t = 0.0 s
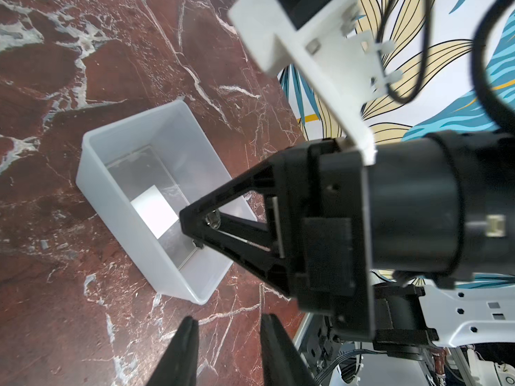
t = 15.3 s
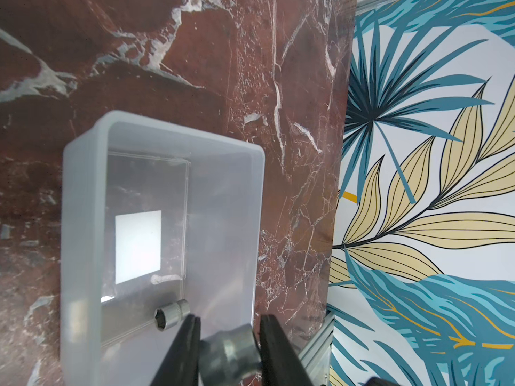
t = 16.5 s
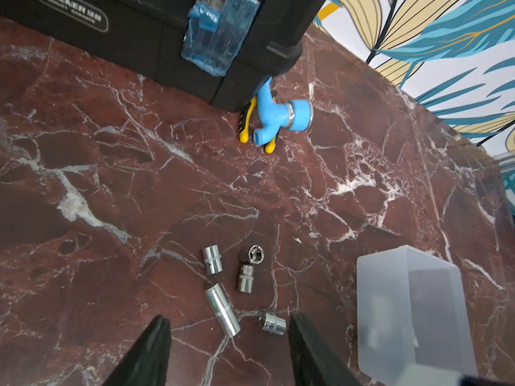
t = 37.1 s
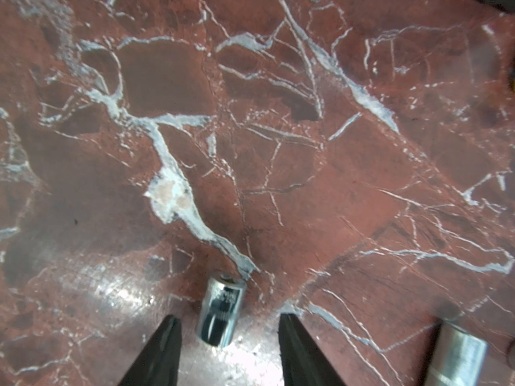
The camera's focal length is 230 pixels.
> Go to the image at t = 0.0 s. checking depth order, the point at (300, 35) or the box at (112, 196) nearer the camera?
The point at (300, 35) is nearer the lens.
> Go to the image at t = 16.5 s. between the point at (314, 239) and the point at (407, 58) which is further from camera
The point at (407, 58) lies farther out.
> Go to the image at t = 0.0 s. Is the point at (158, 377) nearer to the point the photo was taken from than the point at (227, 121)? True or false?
True
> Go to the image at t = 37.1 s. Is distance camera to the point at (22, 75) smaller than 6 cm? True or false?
False
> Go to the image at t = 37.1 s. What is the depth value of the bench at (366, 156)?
Around 13.2 cm.
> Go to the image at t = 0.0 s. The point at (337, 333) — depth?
Around 9.4 cm.
